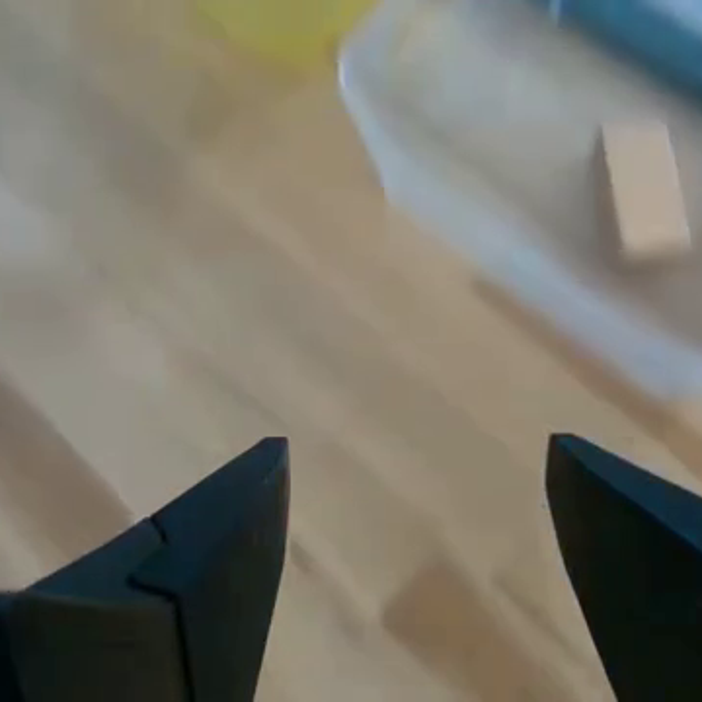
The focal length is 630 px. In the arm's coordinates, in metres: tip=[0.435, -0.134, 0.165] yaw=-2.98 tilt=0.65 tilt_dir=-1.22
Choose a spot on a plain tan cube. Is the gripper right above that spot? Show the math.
Plain tan cube: at (640, 166)
Where the gripper would land: (443, 505)
Offset right in the picture ≈ 0.091 m
Offset up in the picture ≈ 0.145 m
Picture right, in the arm's axes = (cos(yaw), sin(yaw)) = (cos(-2.98), sin(-2.98)) = (-0.987, -0.161)
Picture up, in the arm's axes = (-sin(yaw), cos(yaw)) = (0.161, -0.987)
Move = offset right × picture right + offset up × picture up = 0.091 × (-0.987, -0.161) + 0.145 × (0.161, -0.987) = (-0.066, -0.158) m
Goal = tip + move = (0.435, -0.134) + (-0.066, -0.158) = (0.369, -0.292) m
Distance to move = √((-0.066)² + (-0.158)²) = 0.171 m
Lined up (within 0.02 m)? 0.171 ≥ 0.02, so no
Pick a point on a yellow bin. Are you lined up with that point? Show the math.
Yellow bin: at (289, 30)
Where the gripper would land: (443, 505)
Offset right in the picture ≈ -0.075 m
Offset up in the picture ≈ 0.245 m
Picture right, in the arm's axes = (cos(yaw), sin(yaw)) = (cos(-2.98), sin(-2.98)) = (-0.987, -0.161)
Picture up, in the arm's axes = (-sin(yaw), cos(yaw)) = (0.161, -0.987)
Move = offset right × picture right + offset up × picture up = -0.075 × (-0.987, -0.161) + 0.245 × (0.161, -0.987) = (0.113, -0.230) m
Goal = tip + move = (0.435, -0.134) + (0.113, -0.230) = (0.548, -0.364) m
Distance to move = √(0.113² + (-0.230)²) = 0.256 m
Lined up (within 0.02 m)? 0.256 ≥ 0.02, so no
